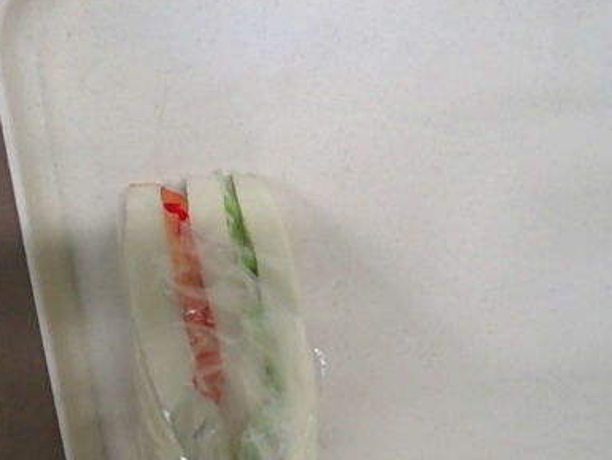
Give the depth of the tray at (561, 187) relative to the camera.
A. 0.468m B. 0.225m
B. 0.225m
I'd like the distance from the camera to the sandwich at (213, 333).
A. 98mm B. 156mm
B. 156mm
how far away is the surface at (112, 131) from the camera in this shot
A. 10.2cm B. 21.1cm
B. 21.1cm
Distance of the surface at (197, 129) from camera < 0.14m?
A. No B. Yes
A. No
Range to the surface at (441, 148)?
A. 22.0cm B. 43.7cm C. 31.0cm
A. 22.0cm
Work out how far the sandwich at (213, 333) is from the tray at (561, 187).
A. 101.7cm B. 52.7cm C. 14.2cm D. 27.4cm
C. 14.2cm
